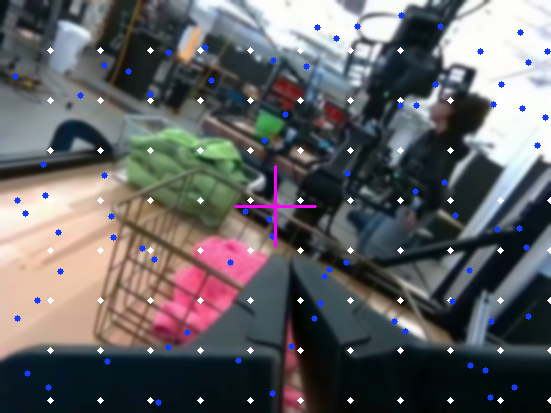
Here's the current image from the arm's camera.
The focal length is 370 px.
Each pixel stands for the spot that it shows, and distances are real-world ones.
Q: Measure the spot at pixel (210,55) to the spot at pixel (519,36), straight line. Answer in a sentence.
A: That's roughly 3.76 m.
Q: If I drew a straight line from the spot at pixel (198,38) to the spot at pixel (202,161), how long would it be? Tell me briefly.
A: approx 5.00 m
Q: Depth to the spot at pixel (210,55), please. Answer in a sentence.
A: The depth is 5.11 m.
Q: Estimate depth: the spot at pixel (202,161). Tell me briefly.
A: 0.59 m, roughly.
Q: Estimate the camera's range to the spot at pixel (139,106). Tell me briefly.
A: Approximately 5.05 m.
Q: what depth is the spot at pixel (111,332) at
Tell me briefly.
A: Roughly 0.32 m from the viewpoint.
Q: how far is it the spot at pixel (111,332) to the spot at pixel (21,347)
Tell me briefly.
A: Roughly 0.07 m in a straight line.
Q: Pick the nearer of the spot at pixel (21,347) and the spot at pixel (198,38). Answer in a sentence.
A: That would be the spot at pixel (21,347).
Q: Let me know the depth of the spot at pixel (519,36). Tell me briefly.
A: Maybe 4.36 m.
